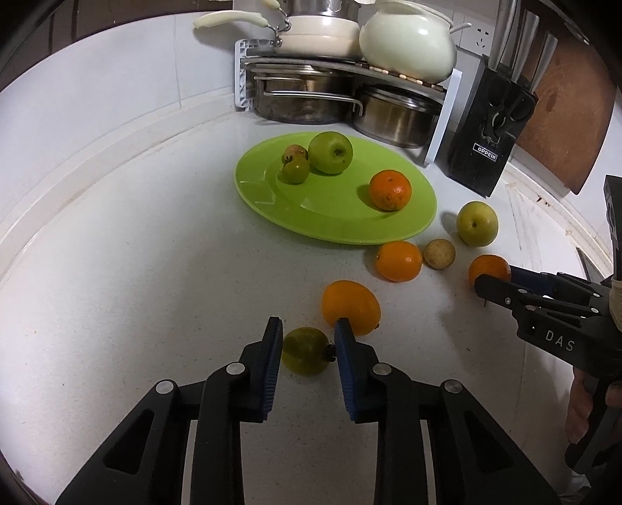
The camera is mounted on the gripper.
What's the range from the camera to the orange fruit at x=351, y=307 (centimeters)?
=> Around 13.2 centimeters.
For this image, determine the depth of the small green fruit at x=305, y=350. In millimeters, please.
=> Depth: 116 millimeters.
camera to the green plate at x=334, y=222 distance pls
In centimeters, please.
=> That's 20.3 centimeters.
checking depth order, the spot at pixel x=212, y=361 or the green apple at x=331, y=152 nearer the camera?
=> The spot at pixel x=212, y=361, by the look of it.
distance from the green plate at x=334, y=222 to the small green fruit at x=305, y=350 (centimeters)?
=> Roughly 12.1 centimeters.
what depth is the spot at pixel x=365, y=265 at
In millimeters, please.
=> About 188 millimeters from the camera.
